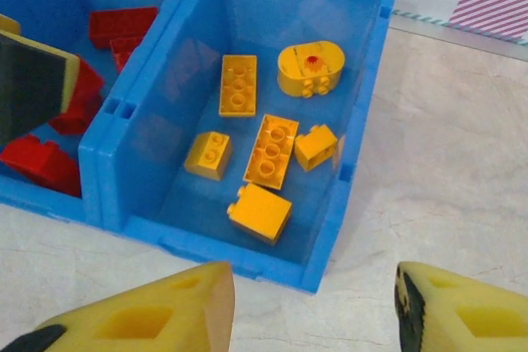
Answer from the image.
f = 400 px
<question>Could you check whether the red studded plastic brick near column 42, row 162 is right or left of the gripper in this image?
A: left B: right</question>
<answer>A</answer>
<question>In the image, is the square yellow-orange four-stud brick near column 209, row 154 up or down from the yellow brick near column 260, row 212?
A: down B: up</question>
<answer>B</answer>
<question>Is the square yellow-orange four-stud brick near column 209, row 154 currently positioned left of the claw?
A: Yes B: No</question>
<answer>A</answer>
<question>Please state how far the red studded plastic brick near column 42, row 162 has to travel left/right, up/down and forward/back, in directions relative to the camera, to get to the yellow brick near column 260, row 212.
A: right 150 mm, down 39 mm, forward 27 mm B: left 150 mm, up 39 mm, forward 27 mm C: left 150 mm, down 39 mm, forward 27 mm D: right 150 mm, up 39 mm, forward 27 mm</question>
<answer>A</answer>
